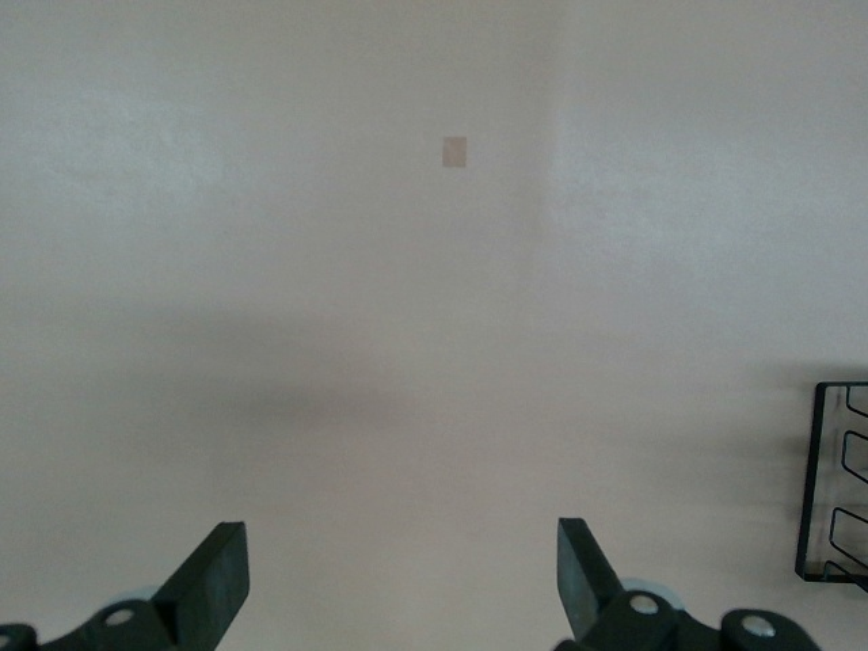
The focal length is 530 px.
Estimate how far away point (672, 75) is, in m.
0.52
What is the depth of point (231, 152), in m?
0.54
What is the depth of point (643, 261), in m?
0.55
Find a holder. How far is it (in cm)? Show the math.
Position in the image: (817, 487)
Opposite edges: (831, 383), (831, 582)
Size in the image = 582 - 383 = 199 px
Physical size ~ 22.9 cm
Depth = focal length * physical size / size in the image = 530 * 22.9 / 199 = 61.0 cm
